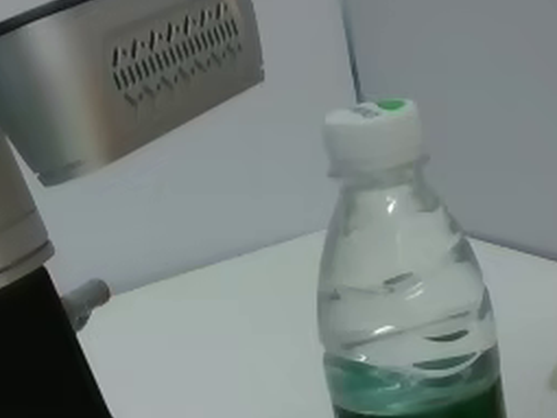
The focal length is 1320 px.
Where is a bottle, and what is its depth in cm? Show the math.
Pixel: (405, 316)
Edge pixels: (326, 374), (496, 349)
Size in the image = √((496 − 326)² + (374 − 349)²) = 172 px
Real size ≈ 5.8 cm
Depth = focal length × real size ÷ size in the image = 1320 × 5.8 ÷ 172 = 44.5 cm
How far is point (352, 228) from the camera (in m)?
0.431
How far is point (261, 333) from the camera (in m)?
0.791
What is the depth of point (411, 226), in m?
0.427
